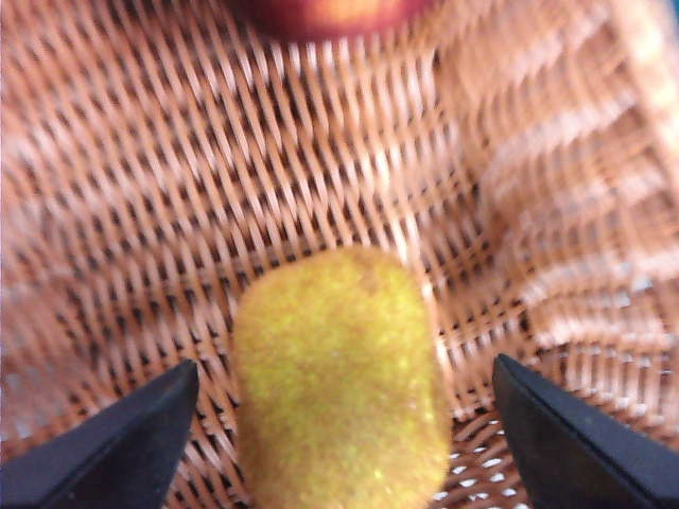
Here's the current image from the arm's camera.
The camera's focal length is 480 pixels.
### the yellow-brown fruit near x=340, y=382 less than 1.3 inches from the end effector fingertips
Yes

